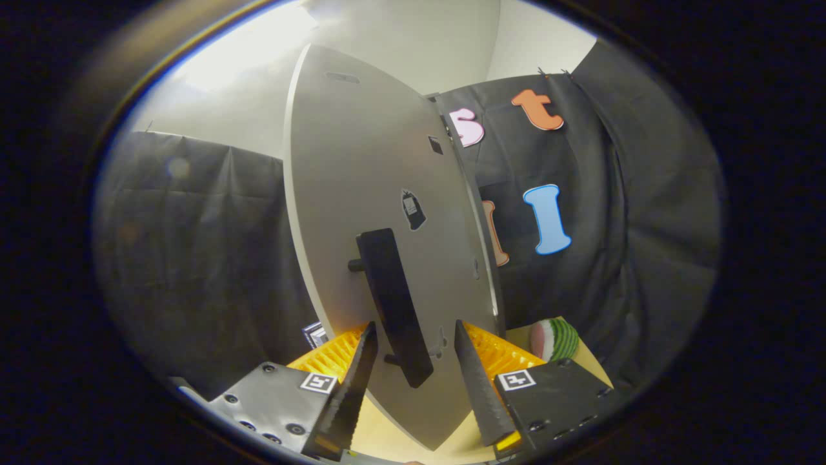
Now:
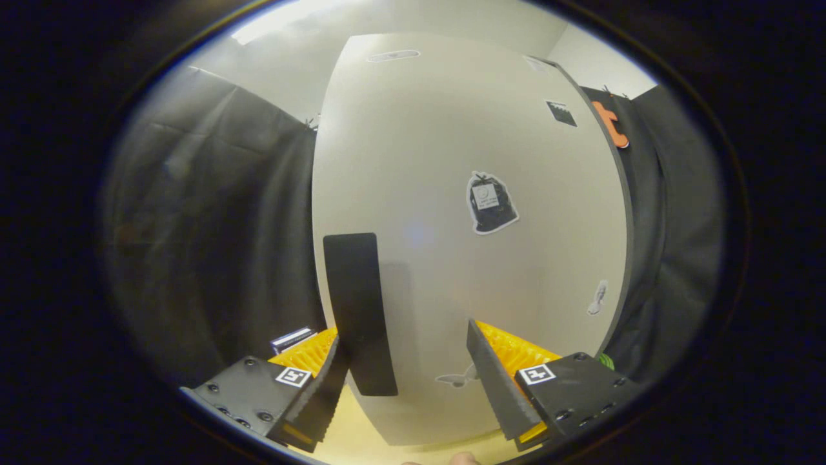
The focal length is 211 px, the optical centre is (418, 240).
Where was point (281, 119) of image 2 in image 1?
[276, 166]
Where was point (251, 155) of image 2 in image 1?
[261, 201]
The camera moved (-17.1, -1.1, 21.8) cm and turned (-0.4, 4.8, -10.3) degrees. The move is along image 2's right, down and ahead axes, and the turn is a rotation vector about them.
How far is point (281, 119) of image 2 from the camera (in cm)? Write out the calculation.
Same point in image 1: (276, 166)
Lens distortion: too large to triangulate
Estimated depth ≈ 66.7 cm
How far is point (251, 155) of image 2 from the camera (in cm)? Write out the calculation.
Same point in image 1: (261, 201)
Lens distortion: too large to triangulate
Estimated depth ≈ 54.0 cm
